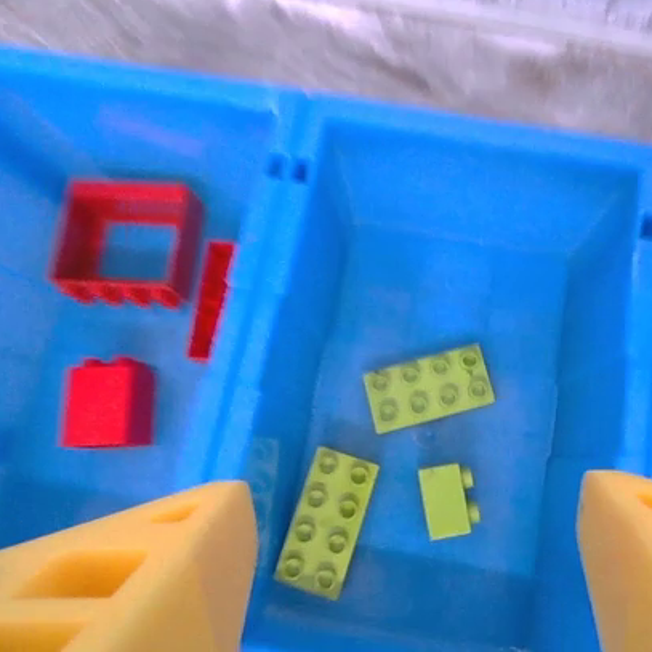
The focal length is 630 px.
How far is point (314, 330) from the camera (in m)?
0.306
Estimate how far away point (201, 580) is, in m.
0.072
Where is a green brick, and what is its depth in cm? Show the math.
Location: (330, 511)
Opposite edges: (304, 590), (349, 455)
Span in the image = √((349 − 304)² + (590 − 455)²) = 142 px
True span ≈ 6.4 cm
Depth = focal length × true span ÷ span in the image = 630 × 6.4 ÷ 142 = 28.4 cm
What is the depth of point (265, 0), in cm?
41.9
